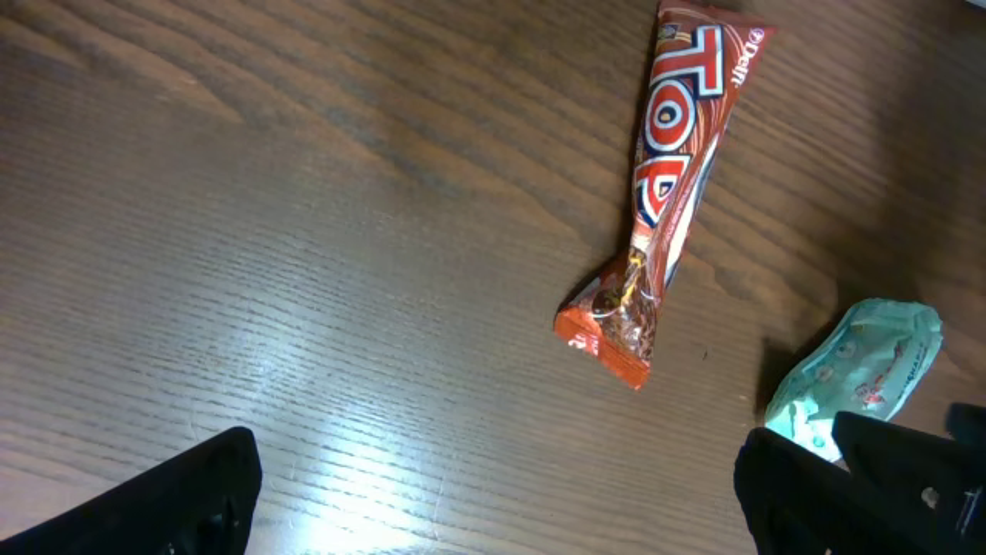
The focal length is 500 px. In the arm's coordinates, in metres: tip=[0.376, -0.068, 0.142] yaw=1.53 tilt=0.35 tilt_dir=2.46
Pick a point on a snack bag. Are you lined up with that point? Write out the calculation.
Snack bag: pixel (710, 40)
Going straight down, the gripper lands at: (427, 293)
Error right in the picture ≈ 0.119 m
Error up in the picture ≈ 0.115 m
Picture right, in the arm's axes = (cos(yaw), sin(yaw)) = (cos(1.53), sin(1.53)) = (0.041, 0.999)
Picture up, in the arm's axes = (-sin(yaw), cos(yaw)) = (-0.999, 0.041)
Move = error right × picture right + error up × picture up = 0.119 × (0.041, 0.999) + 0.115 × (-0.999, 0.041) = (-0.110, 0.124) m
Goal = tip + move = (0.376, -0.068) + (-0.110, 0.124) = (0.266, 0.056) m
Length of the move = √((-0.110)² + 0.124²) = 0.166 m
Lined up (within 0.02 m)? 0.166 ≥ 0.02, so no
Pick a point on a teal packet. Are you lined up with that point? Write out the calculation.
Teal packet: pixel (860, 375)
Going straight down, the gripper lands at: (427, 293)
Error right in the picture ≈ 0.222 m
Error up in the picture ≈ -0.044 m
Picture right, in the arm's axes = (cos(yaw), sin(yaw)) = (cos(1.53), sin(1.53)) = (0.041, 0.999)
Picture up, in the arm's axes = (-sin(yaw), cos(yaw)) = (-0.999, 0.041)
Move = error right × picture right + error up × picture up = 0.222 × (0.041, 0.999) + (-0.044) × (-0.999, 0.041) = (0.053, 0.220) m
Goal = tip + move = (0.376, -0.068) + (0.053, 0.220) = (0.429, 0.152) m
Length of the move = √(0.053² + 0.220²) = 0.226 m
Lined up (within 0.02 m)? 0.226 ≥ 0.02, so no
